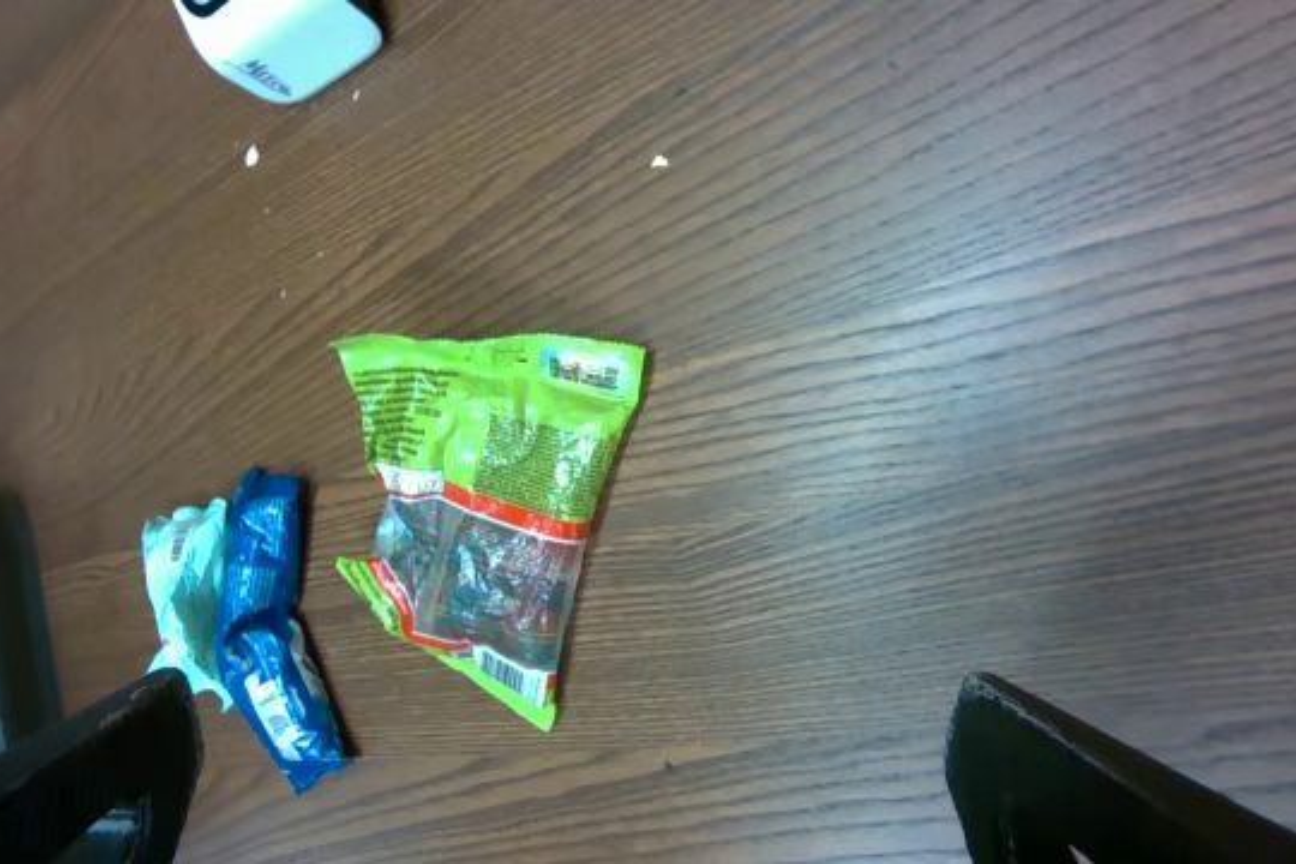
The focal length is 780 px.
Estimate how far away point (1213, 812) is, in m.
0.061
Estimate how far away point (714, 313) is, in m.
0.332
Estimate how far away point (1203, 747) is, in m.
0.252
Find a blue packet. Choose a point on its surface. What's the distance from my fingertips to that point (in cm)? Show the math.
Where the fingertips would meet: at (567, 714), depth ~ 9.5 cm
Blue packet: at (270, 673), depth ~ 44.4 cm
Ahead = object depth - fingertip depth = 44.4 - 9.5 = 34.9 cm
Right of the fingertips ~ -17.1 cm
Down from the fingertips ~ 10.5 cm
Total distance = sqrt(ahead**2 + right**2 + down**2) = sqrt(34.9**2 + (-17.1)**2 + 10.5**2) = 40.3 cm
